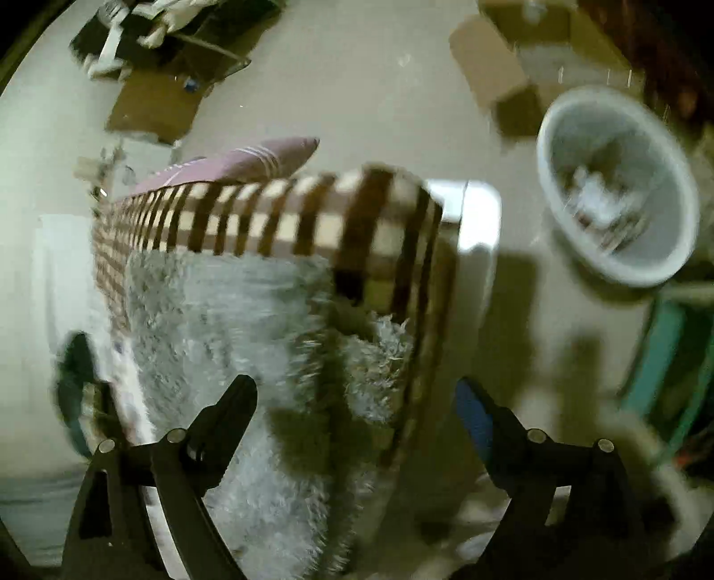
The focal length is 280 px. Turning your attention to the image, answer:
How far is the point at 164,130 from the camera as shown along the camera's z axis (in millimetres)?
1081

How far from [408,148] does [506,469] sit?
49.2 centimetres

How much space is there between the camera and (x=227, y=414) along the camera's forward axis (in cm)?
7.7

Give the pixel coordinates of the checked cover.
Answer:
(312, 214)

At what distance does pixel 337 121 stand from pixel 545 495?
0.669m

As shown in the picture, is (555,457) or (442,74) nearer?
(555,457)

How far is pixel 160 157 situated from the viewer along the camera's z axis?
115.2cm

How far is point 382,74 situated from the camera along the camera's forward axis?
0.459 m

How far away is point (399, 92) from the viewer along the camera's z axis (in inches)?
17.32

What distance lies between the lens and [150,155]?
3.606 feet

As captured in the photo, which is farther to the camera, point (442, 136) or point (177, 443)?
point (442, 136)

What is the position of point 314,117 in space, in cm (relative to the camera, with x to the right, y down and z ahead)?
(-10.0, -45.7, 55.7)

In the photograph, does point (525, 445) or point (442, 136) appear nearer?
point (525, 445)

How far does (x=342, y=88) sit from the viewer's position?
513 millimetres

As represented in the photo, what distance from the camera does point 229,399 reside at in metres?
0.083

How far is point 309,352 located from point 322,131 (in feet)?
1.988

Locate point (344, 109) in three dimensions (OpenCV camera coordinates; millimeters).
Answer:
(-24, -439, 510)

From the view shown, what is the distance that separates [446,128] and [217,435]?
0.510 metres
